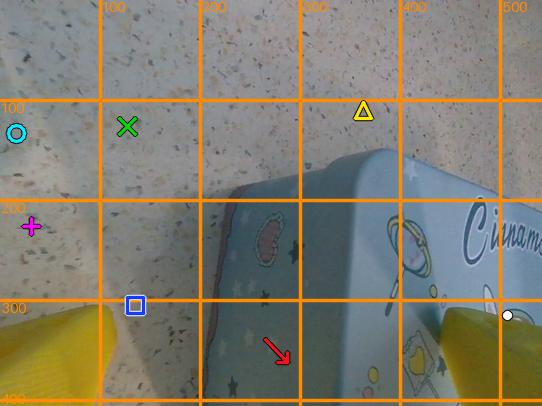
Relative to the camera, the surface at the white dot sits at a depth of 122mm.
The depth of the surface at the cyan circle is 102mm.
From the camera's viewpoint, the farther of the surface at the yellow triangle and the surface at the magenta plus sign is the surface at the yellow triangle.
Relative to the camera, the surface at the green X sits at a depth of 121mm.
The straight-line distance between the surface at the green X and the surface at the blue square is 65mm.
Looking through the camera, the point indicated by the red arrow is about 86mm away.
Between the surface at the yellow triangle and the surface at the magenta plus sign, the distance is 170mm.
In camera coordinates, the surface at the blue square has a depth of 118mm.
